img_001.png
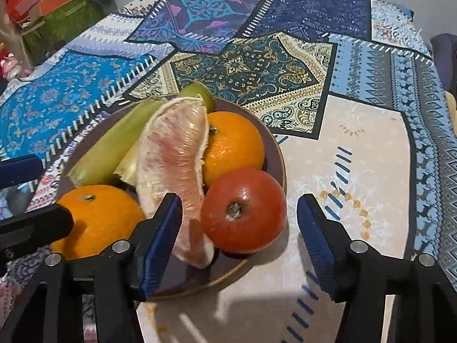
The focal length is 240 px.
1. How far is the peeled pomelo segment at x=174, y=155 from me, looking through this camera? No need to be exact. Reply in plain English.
From the viewpoint of this photo, the peeled pomelo segment at x=174, y=155 is 15 cm away.
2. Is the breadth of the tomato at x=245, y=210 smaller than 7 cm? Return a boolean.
true
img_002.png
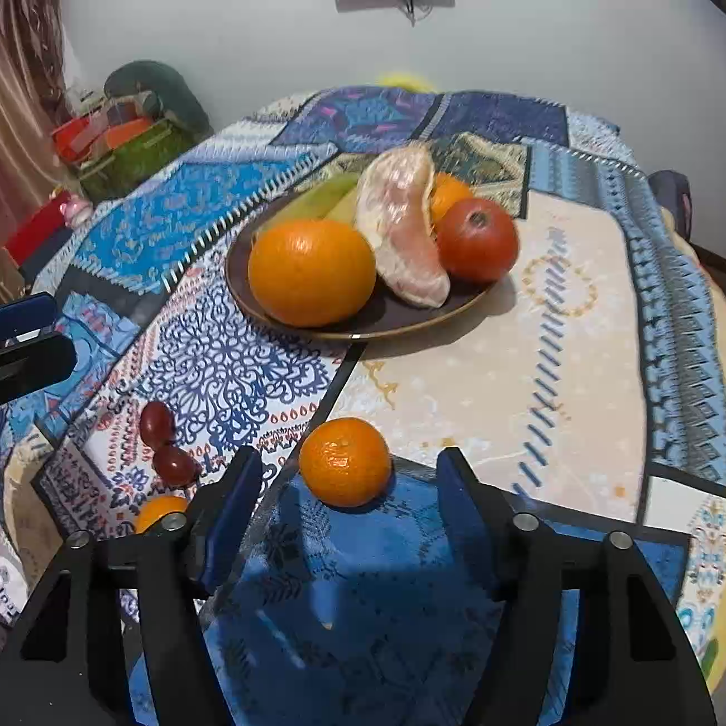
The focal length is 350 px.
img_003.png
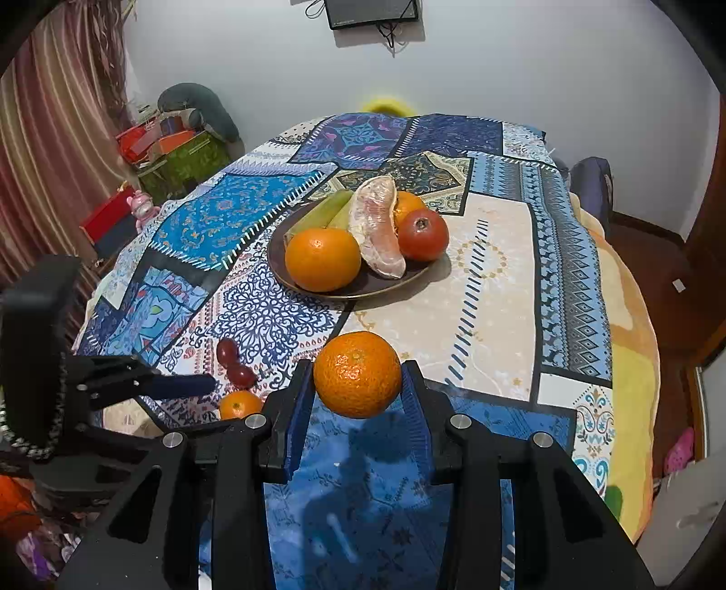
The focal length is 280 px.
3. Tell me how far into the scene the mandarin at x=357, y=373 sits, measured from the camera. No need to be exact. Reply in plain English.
The mandarin at x=357, y=373 has a depth from the camera of 11 cm.
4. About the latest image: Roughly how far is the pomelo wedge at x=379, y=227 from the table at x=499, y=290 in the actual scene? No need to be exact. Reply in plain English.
The pomelo wedge at x=379, y=227 and the table at x=499, y=290 are 13 cm apart.
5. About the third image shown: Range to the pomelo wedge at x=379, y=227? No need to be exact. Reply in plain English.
The pomelo wedge at x=379, y=227 is at a depth of 26 cm.
